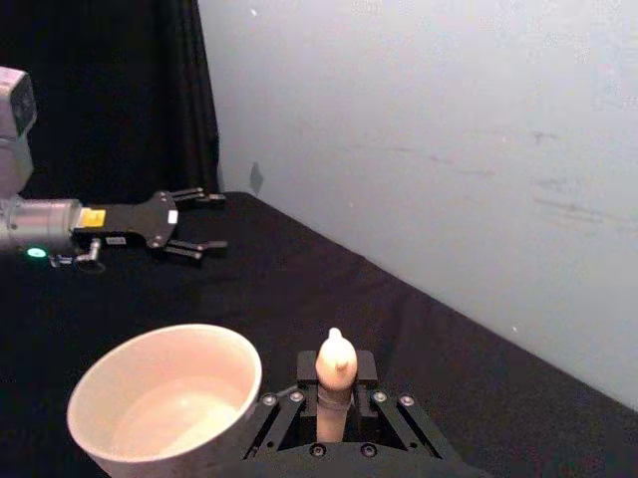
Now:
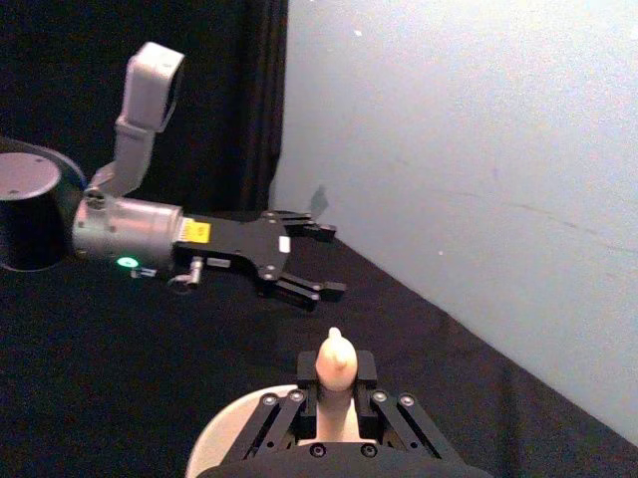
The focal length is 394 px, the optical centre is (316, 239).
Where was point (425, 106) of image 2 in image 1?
[314, 71]
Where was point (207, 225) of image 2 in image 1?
[103, 211]
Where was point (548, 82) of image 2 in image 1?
[393, 34]
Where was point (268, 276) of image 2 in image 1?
[155, 244]
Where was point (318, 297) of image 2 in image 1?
[201, 255]
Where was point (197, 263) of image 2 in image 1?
[96, 243]
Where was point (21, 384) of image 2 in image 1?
out of view
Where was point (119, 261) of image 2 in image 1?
[29, 252]
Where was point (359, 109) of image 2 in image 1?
[268, 83]
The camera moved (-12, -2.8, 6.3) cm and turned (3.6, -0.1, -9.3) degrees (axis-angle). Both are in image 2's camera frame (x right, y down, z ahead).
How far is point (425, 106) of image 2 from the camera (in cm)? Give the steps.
In image 1: (314, 71)
Lens distortion: small
Corrected for the turn = (314, 71) rotated by (-3.6, 0.1, 9.3) degrees = (339, 101)
Disparity in x = 339 − 425 = -86 px
Pixels from centre = 339 − 316 = 23 px
Depth = (focal length × move right − pixels from centre × move ahead) ÷ disparity = (394 × (-12) − 23 × 6.3) ÷ (-86) = (-4728 − 144.9) ÷ (-86) = -4872.9 ÷ (-86) = 56.7 cm
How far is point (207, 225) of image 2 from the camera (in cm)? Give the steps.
In image 1: (103, 211)
Lens distortion: small
Corrected for the turn = (103, 211) rotated by (-3.6, 0.1, 9.3) degrees = (110, 202)
Disparity in x = 110 − 207 = -97 px
Pixels from centre = 110 − 316 = -206 px
Depth = (focal length × move right − pixels from centre × move ahead) ÷ disparity = (394 × (-12) − (-206) × 6.3) ÷ (-97) = (-4728 − (-1297.8)) ÷ (-97) = -3430.2 ÷ (-97) = 35.4 cm
